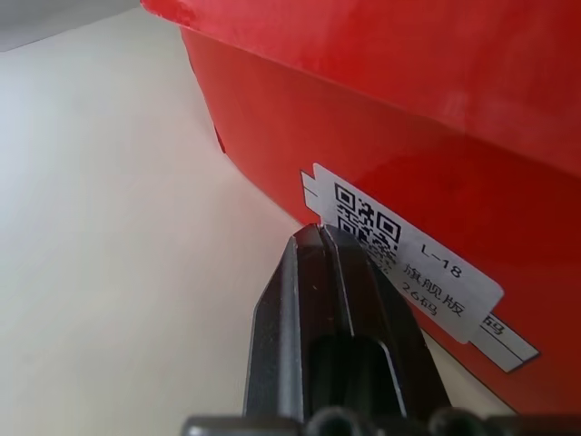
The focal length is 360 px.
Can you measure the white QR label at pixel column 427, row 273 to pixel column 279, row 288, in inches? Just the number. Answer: 1.4
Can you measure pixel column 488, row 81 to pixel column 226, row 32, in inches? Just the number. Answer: 2.1
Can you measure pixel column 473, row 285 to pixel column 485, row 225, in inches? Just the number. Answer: 0.7
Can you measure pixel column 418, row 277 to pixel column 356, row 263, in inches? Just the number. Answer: 0.7
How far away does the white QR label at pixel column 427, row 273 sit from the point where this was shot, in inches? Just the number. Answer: 3.2
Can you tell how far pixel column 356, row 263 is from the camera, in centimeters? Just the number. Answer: 7.7
